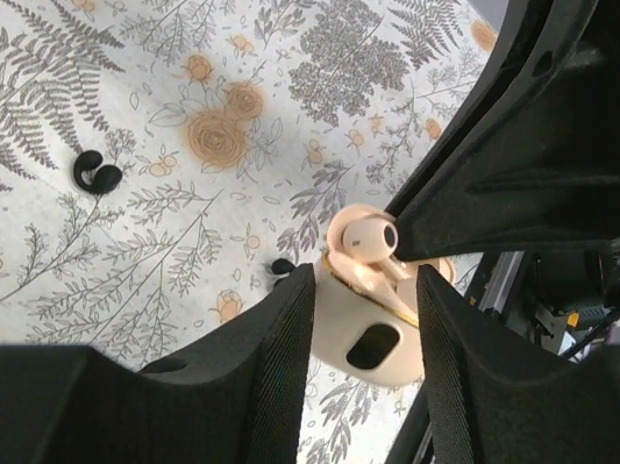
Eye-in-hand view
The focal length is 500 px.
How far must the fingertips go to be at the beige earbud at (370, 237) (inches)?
I estimate 0.8in.

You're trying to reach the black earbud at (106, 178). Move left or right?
Easy: left.

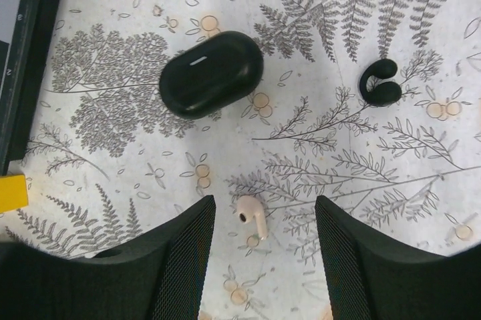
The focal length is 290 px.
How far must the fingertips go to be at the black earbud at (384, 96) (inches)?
I estimate 3.5in.

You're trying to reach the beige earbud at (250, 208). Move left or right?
Easy: left.

